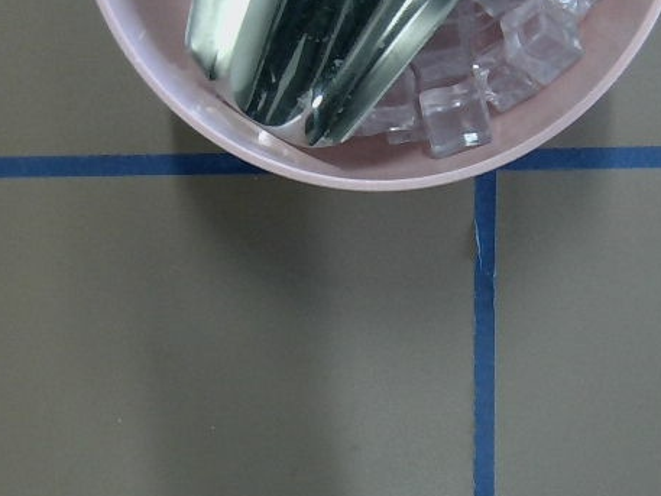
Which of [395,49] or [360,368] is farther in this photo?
[360,368]

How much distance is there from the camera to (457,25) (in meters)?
0.265

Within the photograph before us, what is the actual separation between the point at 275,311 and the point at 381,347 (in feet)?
0.178

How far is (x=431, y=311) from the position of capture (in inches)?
12.53

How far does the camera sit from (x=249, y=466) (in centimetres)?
33.0

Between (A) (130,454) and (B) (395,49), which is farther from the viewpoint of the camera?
(A) (130,454)

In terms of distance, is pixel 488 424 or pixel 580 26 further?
pixel 488 424

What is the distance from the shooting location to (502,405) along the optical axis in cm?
31.6

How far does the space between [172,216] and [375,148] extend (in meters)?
0.112

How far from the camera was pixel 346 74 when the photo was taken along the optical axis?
249 millimetres

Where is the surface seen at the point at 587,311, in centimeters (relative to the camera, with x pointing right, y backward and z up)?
(12.3, -31.0, -3.0)

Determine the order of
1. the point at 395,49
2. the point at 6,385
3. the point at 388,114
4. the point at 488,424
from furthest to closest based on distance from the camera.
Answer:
the point at 6,385
the point at 488,424
the point at 388,114
the point at 395,49

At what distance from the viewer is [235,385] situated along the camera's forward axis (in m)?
0.330

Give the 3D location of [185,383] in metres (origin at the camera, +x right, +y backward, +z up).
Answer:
(-0.071, -0.332, -0.067)

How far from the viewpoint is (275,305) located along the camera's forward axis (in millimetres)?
327

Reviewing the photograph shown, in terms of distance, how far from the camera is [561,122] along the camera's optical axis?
0.709ft

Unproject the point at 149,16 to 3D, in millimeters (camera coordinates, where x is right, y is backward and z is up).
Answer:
(-65, -253, 84)

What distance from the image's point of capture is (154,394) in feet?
1.097

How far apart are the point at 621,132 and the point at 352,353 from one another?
16.5 centimetres

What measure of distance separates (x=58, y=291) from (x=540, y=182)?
23.9 cm

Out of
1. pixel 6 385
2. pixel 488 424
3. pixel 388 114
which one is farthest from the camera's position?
pixel 6 385

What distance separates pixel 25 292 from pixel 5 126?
0.081 meters

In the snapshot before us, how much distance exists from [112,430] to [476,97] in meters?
0.235
